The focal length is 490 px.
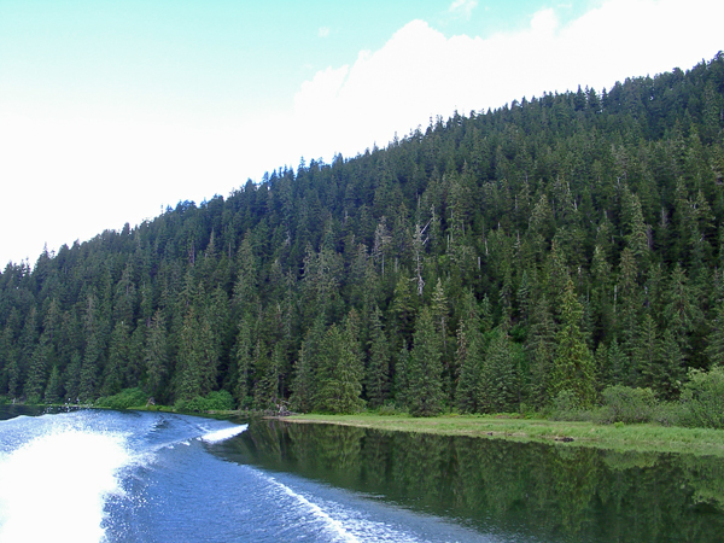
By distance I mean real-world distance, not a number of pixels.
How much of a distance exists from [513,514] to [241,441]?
3522cm

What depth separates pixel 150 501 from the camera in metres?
27.2

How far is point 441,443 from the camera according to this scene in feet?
164

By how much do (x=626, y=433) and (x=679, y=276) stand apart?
122 ft

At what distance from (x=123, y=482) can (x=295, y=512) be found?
41.9 feet

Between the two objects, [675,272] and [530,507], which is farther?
[675,272]

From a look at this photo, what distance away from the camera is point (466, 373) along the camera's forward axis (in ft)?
253

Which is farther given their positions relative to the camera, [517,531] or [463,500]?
[463,500]

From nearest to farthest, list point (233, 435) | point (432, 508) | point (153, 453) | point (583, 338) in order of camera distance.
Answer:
point (432, 508)
point (153, 453)
point (233, 435)
point (583, 338)

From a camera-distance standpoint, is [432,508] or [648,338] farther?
[648,338]

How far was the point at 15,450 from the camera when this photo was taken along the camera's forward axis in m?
36.6

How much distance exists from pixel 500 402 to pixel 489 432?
55.7 ft

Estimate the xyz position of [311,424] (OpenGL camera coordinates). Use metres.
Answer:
(-7.40, -22.57, -73.00)

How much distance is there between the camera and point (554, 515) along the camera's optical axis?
79.5 feet

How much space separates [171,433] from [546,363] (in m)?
49.7

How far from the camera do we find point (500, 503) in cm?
2653

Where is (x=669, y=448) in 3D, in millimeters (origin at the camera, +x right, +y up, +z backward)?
(26066, -15005, -41906)

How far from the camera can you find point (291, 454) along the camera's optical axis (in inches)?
1735

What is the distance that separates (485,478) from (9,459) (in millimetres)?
31496

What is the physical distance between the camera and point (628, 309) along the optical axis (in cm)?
7612

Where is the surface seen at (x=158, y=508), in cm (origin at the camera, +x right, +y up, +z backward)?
(-1071, -1249, -2600)

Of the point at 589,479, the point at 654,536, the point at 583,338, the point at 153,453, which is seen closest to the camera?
the point at 654,536

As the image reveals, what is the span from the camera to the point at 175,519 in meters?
24.2
